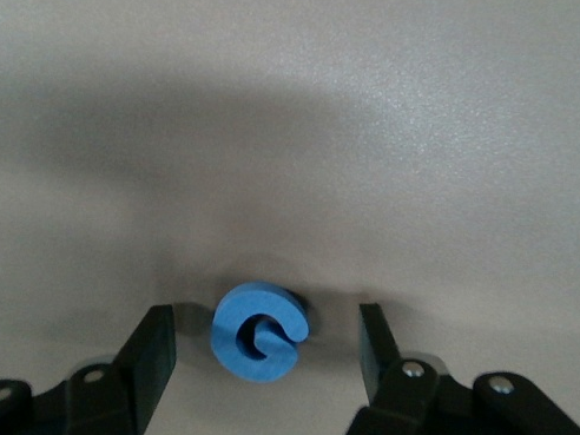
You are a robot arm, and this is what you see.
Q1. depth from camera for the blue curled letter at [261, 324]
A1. 15.4 cm

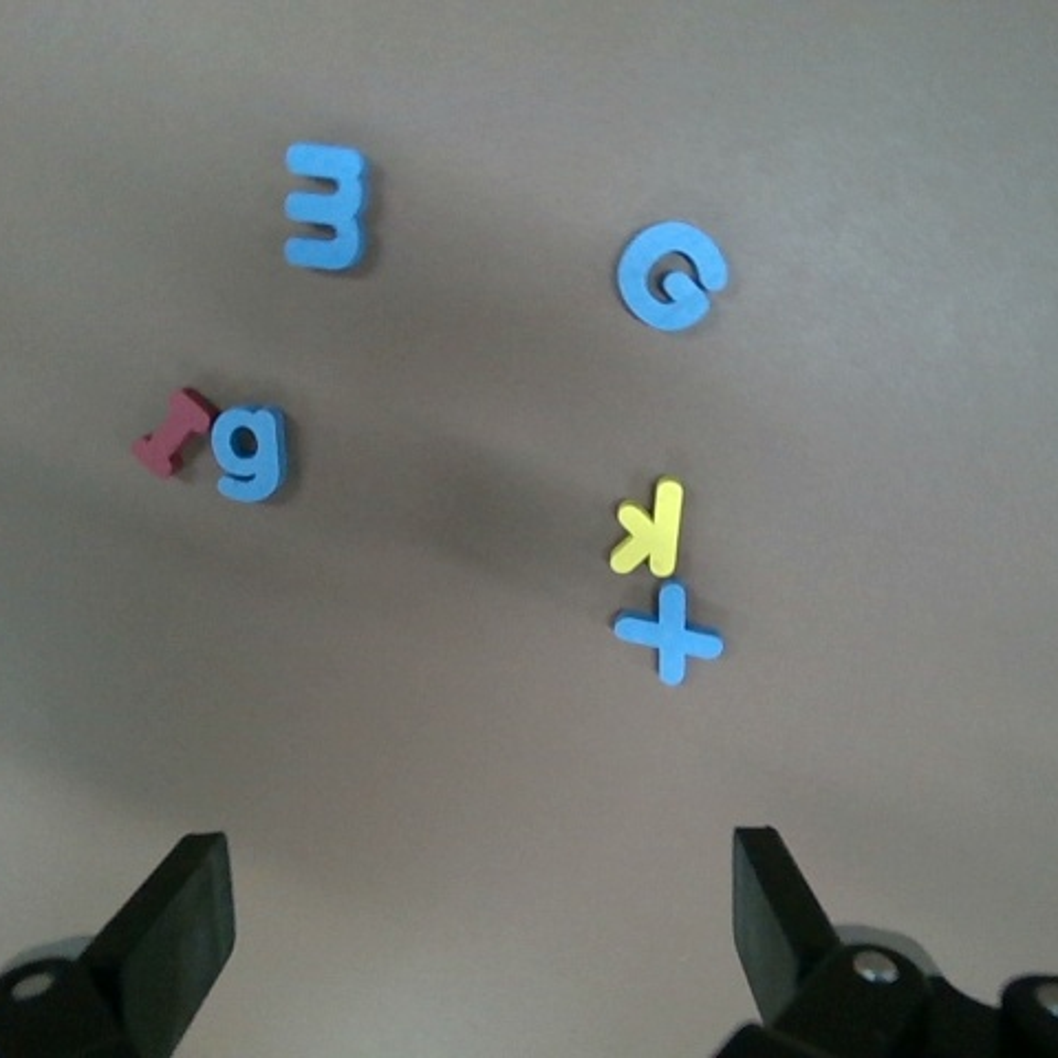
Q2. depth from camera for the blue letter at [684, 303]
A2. 26.3 cm

